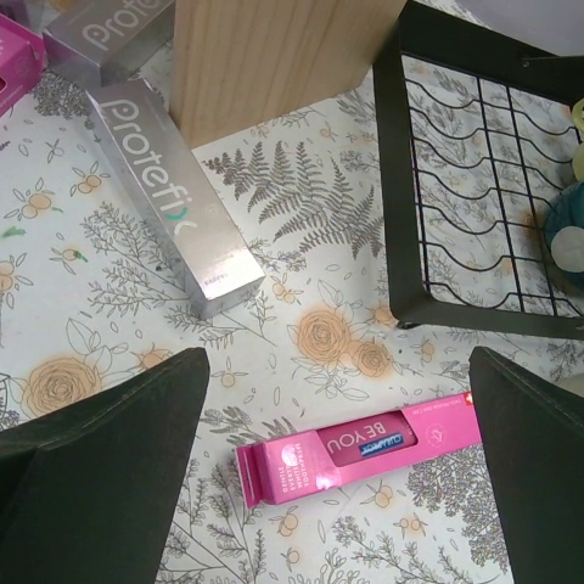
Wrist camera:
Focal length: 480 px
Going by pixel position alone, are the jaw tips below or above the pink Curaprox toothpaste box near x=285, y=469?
Above.
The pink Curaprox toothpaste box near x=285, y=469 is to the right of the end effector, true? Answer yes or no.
No.
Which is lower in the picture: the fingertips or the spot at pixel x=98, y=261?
The fingertips.
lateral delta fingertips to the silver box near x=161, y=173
11.8 centimetres left.
